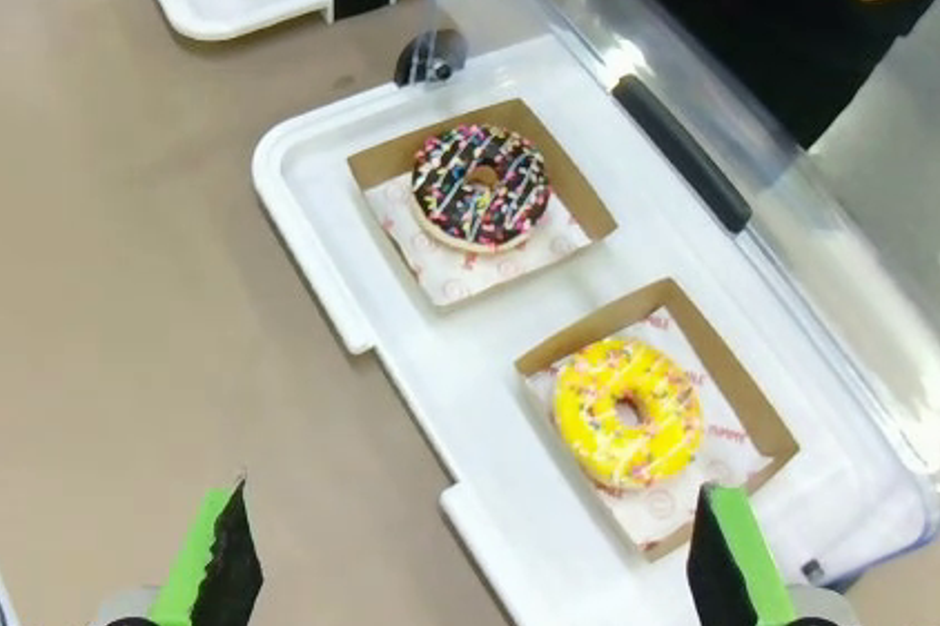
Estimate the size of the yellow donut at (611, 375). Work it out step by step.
Physical span ≈ 8.9 cm
Edges: (597, 344), (659, 480)
Span in the image = sqrt((659 - 597)^2 + (480 - 344)^2) = 149 px
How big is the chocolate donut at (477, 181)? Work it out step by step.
Physical span ≈ 9.0 cm
Edges: (413, 188), (549, 188)
Span in the image = 549 - 413 = 136 px
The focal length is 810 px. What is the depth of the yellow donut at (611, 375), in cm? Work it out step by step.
Depth = focal length * physical span / span in the image = 810 * 8.9 / 149 = 48.4 cm
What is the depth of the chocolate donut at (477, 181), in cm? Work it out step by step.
Depth = focal length * physical span / span in the image = 810 * 9.0 / 136 = 53.6 cm
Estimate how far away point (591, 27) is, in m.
0.402
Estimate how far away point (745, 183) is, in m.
0.353
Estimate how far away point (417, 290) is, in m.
0.515
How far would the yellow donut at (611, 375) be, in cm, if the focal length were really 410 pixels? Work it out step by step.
Depth = focal length * physical span / span in the image = 410 * 8.9 / 149 = 24.5 cm
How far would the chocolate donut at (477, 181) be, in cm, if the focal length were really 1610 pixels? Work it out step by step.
Depth = focal length * physical span / span in the image = 1610 * 9.0 / 136 = 106.5 cm
